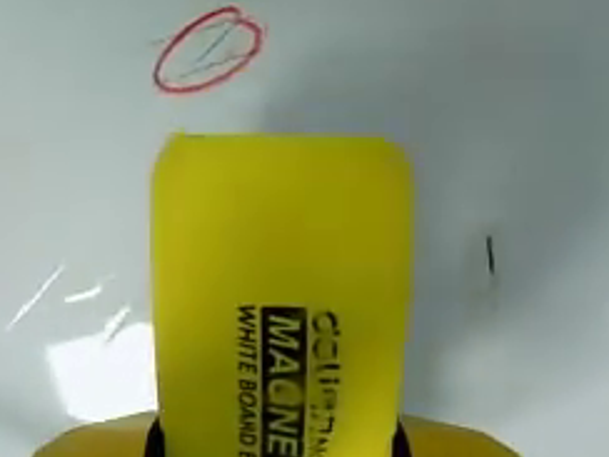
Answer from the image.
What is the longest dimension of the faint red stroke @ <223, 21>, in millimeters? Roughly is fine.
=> 37 millimeters
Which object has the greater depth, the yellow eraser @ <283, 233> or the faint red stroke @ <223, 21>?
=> the faint red stroke
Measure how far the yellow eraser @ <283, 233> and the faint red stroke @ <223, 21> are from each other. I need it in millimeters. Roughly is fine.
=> 87 millimeters
